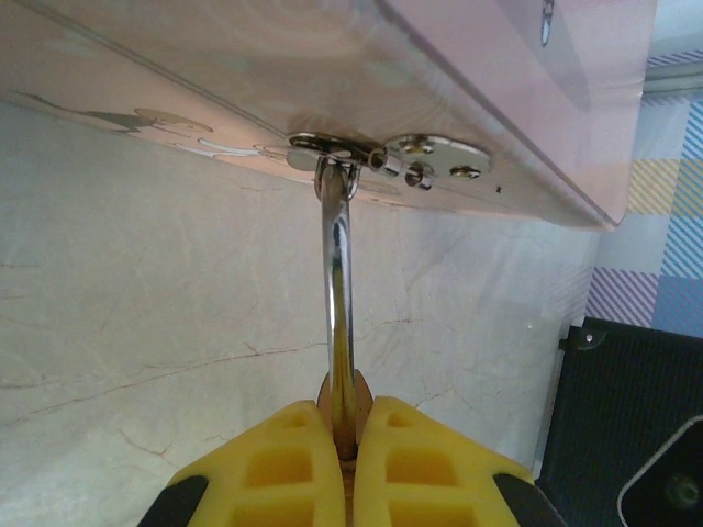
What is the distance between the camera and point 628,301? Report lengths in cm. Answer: 62.4cm.
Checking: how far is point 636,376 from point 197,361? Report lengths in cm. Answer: 46.4cm.
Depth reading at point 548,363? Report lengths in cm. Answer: 46.7cm.
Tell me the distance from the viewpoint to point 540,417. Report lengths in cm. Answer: 47.3cm.
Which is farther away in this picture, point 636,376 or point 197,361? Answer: Point 636,376.
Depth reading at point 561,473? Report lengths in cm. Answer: 45.5cm.
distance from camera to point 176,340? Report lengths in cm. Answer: 11.9cm.
